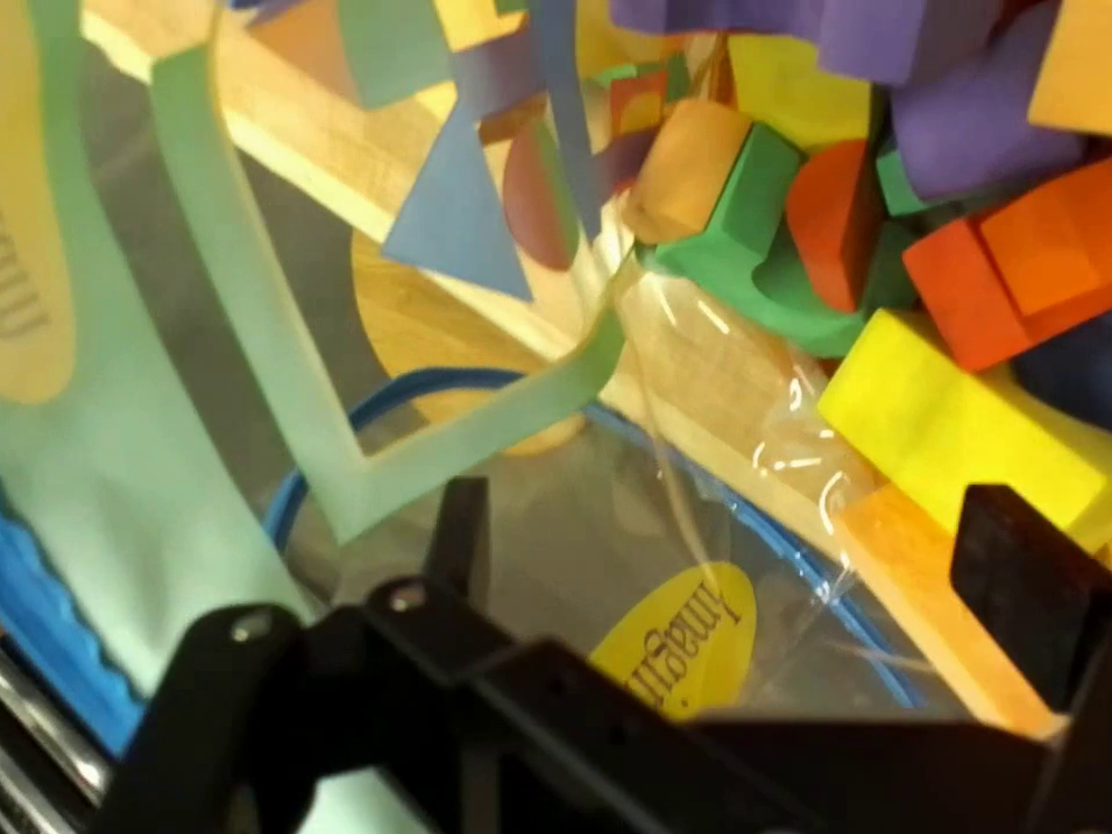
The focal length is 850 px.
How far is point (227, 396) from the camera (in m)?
0.17
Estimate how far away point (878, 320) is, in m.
0.24
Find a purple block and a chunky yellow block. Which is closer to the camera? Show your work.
Purple block: pixel (896, 42), depth ≈ 17.2 cm
Chunky yellow block: pixel (947, 426), depth ≈ 23.0 cm
Depths: 17.2 < 23.0
Answer: purple block
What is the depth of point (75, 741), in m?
2.01
